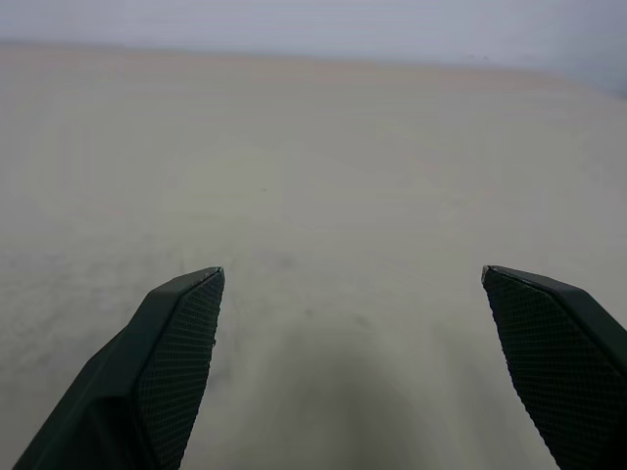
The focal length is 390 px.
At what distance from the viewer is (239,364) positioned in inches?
5.40

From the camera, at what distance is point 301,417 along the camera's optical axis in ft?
0.40

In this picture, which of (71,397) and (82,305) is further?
(82,305)

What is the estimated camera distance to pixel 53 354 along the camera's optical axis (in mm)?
137

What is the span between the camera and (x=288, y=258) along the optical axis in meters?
0.18

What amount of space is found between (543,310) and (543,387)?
16 millimetres

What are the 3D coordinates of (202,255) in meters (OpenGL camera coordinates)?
(-0.050, -0.010, -0.184)

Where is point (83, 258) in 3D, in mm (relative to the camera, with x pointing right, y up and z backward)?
(-104, -11, -177)

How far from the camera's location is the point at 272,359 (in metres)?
0.14

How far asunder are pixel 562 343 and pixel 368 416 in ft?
0.22

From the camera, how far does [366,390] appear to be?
5.10 inches

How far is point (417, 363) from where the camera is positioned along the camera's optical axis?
136 mm

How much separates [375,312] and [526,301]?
0.08 m

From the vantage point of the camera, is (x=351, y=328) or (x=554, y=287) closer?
(x=554, y=287)

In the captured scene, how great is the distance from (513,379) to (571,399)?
0.02 metres

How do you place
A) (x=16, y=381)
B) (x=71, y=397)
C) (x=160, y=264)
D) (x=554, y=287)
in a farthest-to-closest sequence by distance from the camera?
(x=160, y=264) > (x=16, y=381) > (x=554, y=287) > (x=71, y=397)

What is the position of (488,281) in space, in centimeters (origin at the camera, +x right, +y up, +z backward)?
(4.7, -1.2, -10.1)

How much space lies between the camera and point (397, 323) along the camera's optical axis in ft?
0.50

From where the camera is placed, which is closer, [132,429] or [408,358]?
[132,429]

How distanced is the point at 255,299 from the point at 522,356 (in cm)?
10.5

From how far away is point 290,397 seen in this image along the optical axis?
0.13 m

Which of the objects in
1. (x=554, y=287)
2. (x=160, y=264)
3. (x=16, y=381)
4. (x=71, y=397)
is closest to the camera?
(x=71, y=397)

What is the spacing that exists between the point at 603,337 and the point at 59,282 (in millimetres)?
187
